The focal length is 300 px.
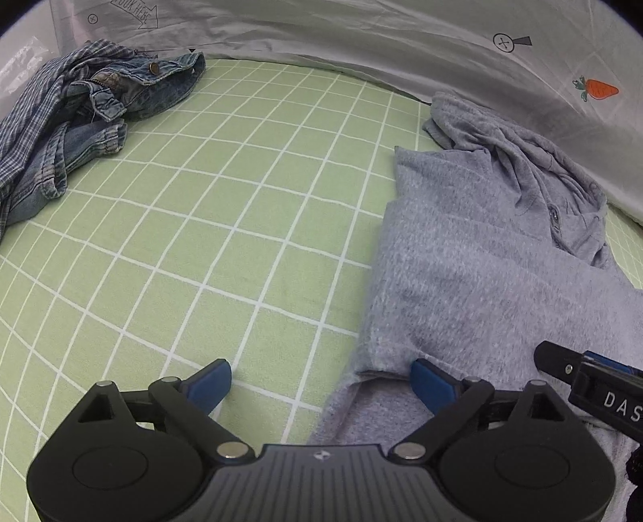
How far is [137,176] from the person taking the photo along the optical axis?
0.21 m

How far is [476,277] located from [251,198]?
16.2 cm

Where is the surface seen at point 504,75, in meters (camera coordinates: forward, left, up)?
(0.247, -0.232, 0.273)

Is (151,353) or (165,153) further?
(165,153)

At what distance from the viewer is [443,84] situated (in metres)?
0.30

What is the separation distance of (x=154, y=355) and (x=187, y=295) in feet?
0.14

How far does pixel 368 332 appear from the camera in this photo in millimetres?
143

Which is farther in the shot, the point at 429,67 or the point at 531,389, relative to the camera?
the point at 429,67

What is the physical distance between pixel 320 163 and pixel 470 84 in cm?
26.0

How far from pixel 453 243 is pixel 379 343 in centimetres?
8.3

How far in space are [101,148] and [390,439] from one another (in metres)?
0.34

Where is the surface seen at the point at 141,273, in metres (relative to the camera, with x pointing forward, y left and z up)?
(0.174, 0.120, 0.013)

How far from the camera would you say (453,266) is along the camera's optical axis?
15.6cm

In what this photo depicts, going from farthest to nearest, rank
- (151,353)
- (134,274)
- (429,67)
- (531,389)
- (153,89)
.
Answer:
(429,67), (153,89), (134,274), (151,353), (531,389)

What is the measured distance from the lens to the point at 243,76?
0.32m

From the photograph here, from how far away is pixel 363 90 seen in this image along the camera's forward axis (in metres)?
0.32

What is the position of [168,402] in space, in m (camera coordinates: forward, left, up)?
(0.078, 0.046, -0.033)

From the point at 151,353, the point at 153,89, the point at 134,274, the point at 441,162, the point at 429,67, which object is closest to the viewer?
the point at 151,353

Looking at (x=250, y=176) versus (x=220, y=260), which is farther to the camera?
(x=250, y=176)

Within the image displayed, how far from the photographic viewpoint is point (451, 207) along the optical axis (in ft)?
0.68

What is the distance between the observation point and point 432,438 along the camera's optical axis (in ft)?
0.21

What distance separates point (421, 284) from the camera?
0.499 ft

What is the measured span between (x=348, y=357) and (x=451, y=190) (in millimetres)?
151
